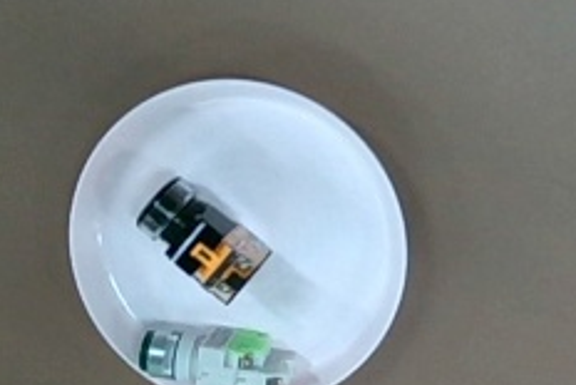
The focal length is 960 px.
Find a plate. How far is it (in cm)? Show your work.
Position in the image: (259, 147)
Edge pixels: (70, 244), (405, 244)
Size in pixels = 405 - 70 = 335 px
Actual size ≈ 18.2 cm
Depth = focal length × actual size / size in pixels = 960 × 18.2 / 335 = 52.2 cm
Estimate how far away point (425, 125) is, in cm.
51.1
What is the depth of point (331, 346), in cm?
53.9
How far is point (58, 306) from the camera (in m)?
0.55
